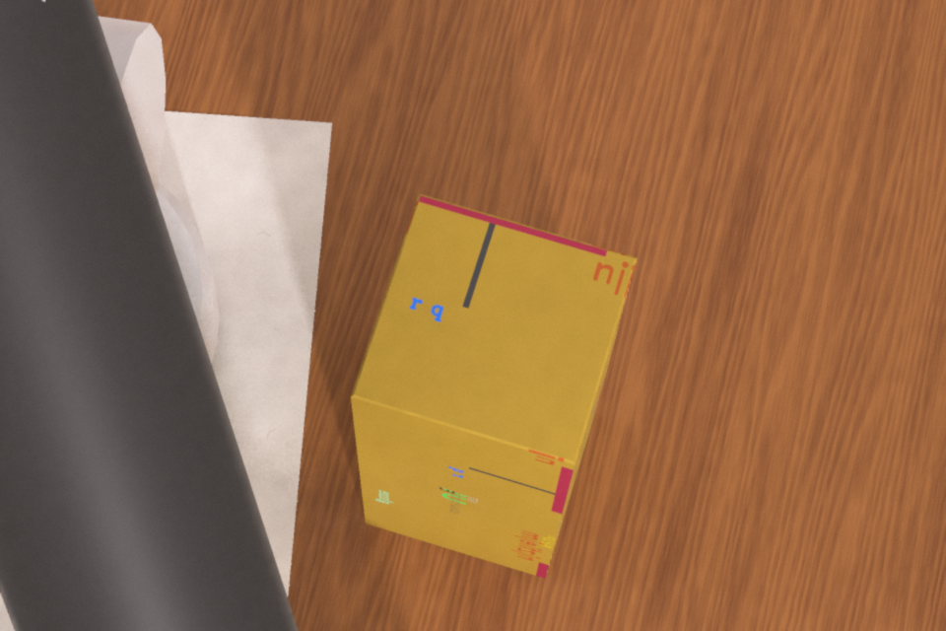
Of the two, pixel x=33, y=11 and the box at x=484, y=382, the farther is the box at x=484, y=382.
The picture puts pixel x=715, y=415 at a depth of 92 centimeters.
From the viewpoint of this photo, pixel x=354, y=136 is 96 centimeters away.
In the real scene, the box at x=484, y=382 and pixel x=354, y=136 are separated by 25 centimeters, point to point.
